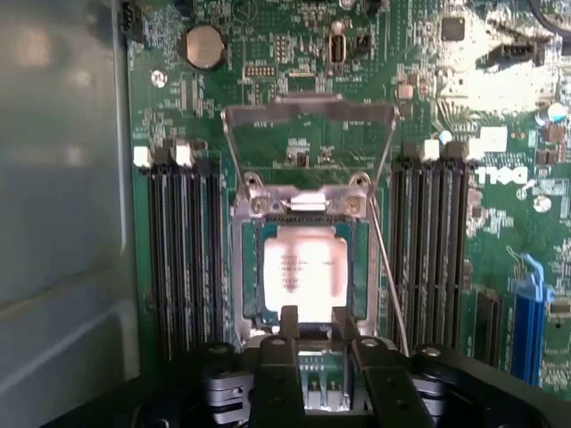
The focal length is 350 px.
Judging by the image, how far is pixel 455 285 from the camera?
17.9cm

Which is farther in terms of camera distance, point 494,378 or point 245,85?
point 245,85

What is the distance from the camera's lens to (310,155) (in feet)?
0.585

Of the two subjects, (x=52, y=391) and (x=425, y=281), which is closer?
(x=52, y=391)

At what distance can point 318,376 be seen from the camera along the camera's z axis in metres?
0.190

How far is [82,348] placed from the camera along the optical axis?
14.9cm

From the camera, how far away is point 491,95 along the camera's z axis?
17.2 cm

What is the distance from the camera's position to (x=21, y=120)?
11.4cm

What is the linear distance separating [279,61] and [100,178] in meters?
0.102

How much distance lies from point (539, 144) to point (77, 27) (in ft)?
0.716

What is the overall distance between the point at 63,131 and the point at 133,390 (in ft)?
0.339

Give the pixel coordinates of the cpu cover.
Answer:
(308,108)

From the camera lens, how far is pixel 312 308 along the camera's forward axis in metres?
0.179

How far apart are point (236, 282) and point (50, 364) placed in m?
0.086

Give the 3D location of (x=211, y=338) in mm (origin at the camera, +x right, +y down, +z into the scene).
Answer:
(-40, 66, 190)

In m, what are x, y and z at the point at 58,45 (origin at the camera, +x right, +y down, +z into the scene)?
(-0.085, -0.065, 0.131)

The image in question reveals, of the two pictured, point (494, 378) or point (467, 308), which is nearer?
point (494, 378)

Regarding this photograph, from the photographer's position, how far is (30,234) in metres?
0.118
